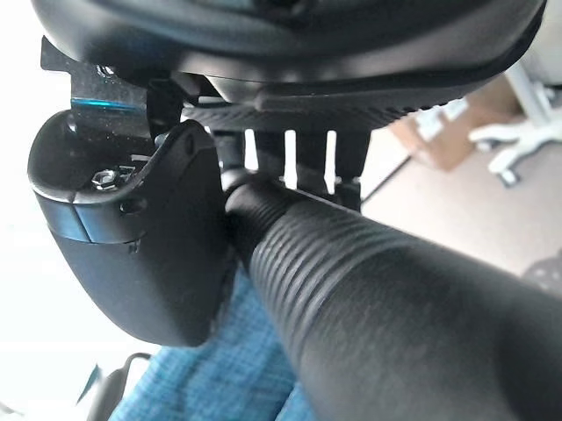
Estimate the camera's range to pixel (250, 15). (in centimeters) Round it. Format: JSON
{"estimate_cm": 5}
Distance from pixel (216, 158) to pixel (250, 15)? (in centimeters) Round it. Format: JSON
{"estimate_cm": 3}
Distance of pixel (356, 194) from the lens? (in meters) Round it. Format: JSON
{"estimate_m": 0.13}
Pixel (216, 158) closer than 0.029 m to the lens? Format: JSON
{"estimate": false}
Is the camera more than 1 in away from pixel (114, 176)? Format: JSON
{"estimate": true}
